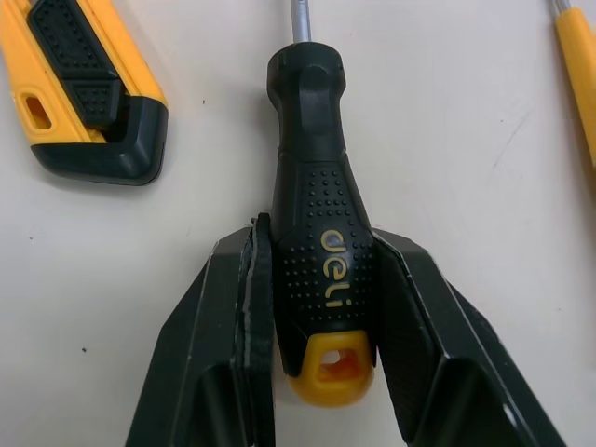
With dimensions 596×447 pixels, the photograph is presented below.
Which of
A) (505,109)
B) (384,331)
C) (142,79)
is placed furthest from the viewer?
(505,109)

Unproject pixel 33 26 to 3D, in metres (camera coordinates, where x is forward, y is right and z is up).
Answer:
(0.102, -0.073, 0.055)

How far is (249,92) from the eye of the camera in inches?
4.64

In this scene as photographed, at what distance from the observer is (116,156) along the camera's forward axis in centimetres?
10.0

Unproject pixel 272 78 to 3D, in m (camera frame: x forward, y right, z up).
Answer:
(0.097, -0.006, 0.038)

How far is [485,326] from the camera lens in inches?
2.42

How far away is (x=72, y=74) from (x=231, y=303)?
0.083 m

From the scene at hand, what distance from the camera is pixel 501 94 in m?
0.125

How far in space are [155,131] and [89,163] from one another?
2.0 cm

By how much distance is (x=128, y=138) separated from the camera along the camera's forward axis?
0.331ft

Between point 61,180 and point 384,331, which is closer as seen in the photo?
point 384,331

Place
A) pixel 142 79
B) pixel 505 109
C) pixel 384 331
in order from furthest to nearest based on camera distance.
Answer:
pixel 505 109
pixel 142 79
pixel 384 331

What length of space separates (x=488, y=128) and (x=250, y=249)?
9.3 cm

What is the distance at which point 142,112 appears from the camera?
10.2 centimetres

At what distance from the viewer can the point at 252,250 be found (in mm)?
79

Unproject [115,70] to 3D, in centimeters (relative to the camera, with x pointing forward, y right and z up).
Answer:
(10.1, -5.0, 4.2)

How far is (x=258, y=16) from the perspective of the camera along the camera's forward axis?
0.400 feet

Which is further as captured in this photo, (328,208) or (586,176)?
(586,176)

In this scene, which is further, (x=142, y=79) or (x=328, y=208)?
(x=142, y=79)

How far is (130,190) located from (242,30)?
0.209 feet

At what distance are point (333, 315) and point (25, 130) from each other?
0.099m

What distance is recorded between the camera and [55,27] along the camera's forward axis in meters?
0.102

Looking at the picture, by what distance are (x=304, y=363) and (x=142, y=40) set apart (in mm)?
113
